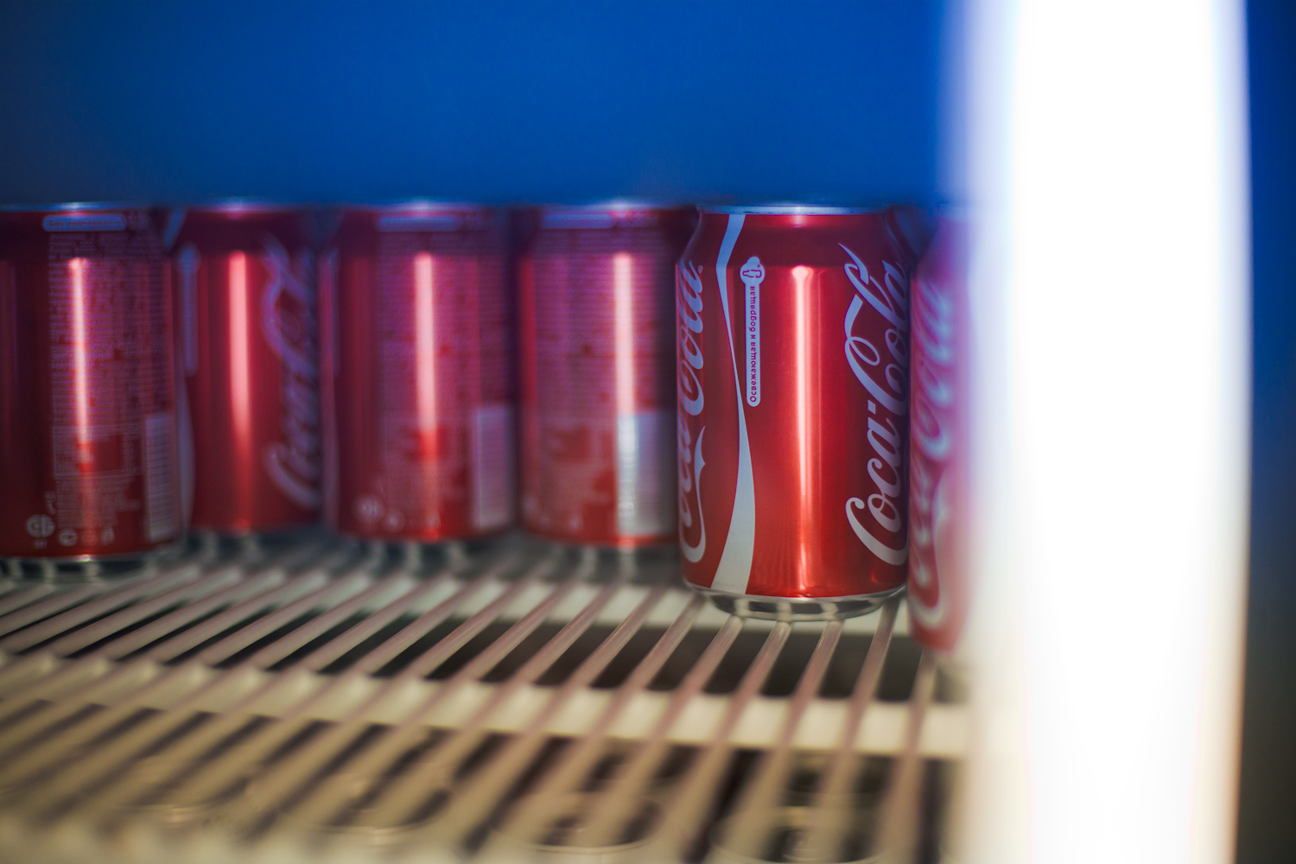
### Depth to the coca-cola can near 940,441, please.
That's 0.488 m.

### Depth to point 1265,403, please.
That's 0.567 m.

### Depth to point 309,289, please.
That's 0.606 m.

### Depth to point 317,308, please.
That's 0.604 m.

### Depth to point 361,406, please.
That's 0.577 m.

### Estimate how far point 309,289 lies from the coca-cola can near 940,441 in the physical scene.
Somewhere around 0.224 m.

